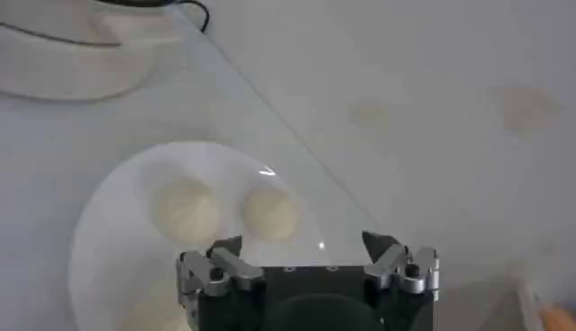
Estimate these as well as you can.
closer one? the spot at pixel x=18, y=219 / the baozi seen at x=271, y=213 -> That's the spot at pixel x=18, y=219.
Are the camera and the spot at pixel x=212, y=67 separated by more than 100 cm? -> No.
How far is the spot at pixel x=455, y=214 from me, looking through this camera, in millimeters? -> Its depth is about 508 mm.
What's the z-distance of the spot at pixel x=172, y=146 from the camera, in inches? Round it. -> The spot at pixel x=172, y=146 sits about 15 in away.
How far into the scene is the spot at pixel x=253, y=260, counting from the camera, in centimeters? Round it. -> Somewhere near 37 cm.
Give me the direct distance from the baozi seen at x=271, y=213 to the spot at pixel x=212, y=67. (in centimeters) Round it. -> Looks like 33 cm.
